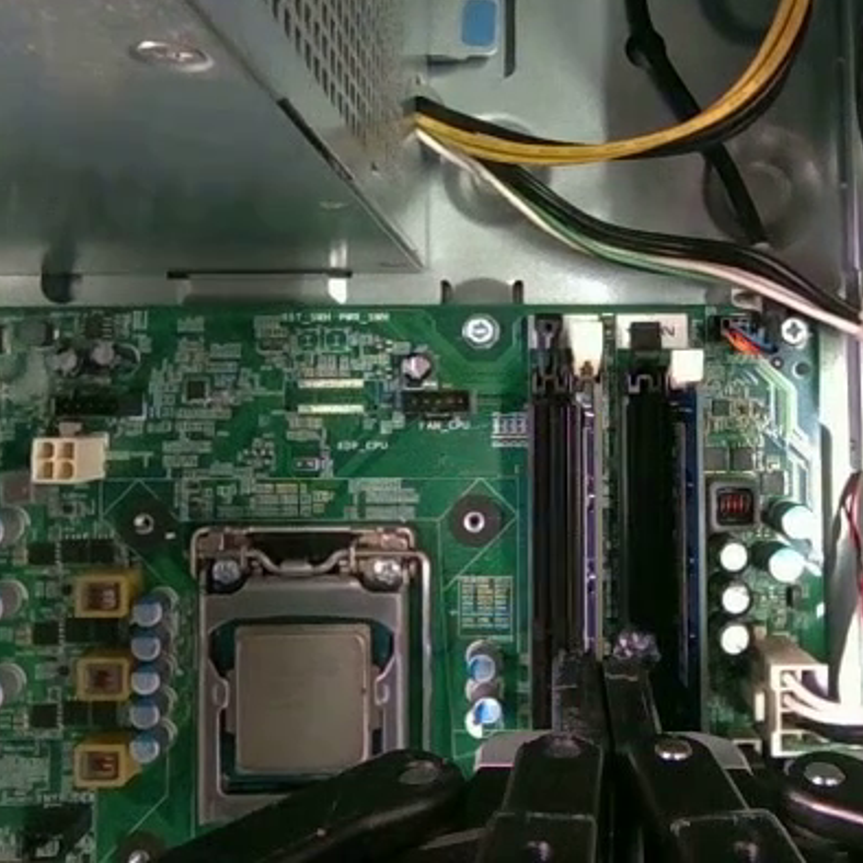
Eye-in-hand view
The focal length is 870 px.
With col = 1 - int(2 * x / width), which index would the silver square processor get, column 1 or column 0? Column 1.
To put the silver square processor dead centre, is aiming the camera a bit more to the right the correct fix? No.
